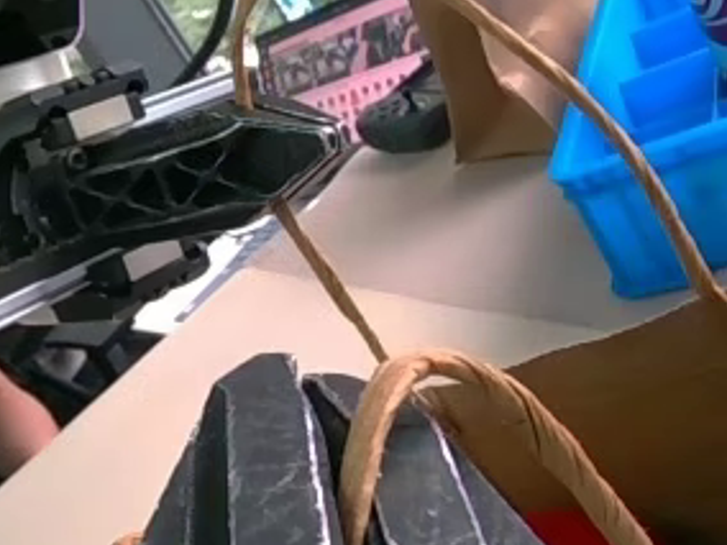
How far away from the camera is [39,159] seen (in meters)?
0.24

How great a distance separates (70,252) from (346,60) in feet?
2.58

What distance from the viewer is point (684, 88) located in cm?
59.6

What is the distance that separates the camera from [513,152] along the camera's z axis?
0.74m

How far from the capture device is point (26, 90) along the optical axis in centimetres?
25.7

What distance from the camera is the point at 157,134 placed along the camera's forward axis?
9.52 inches

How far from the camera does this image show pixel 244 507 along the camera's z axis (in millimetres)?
67

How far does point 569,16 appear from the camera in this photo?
70.5 centimetres

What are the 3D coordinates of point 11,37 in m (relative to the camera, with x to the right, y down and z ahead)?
(-0.089, -0.060, 0.246)

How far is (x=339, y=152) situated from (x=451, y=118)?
51.3 centimetres

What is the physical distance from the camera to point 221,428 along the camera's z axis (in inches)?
3.00

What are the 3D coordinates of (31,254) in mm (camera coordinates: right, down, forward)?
(-84, -5, 247)

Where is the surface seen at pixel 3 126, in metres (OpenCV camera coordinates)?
(-0.093, -0.038, 0.253)

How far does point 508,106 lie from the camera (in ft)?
2.34

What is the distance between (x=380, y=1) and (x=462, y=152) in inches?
10.14
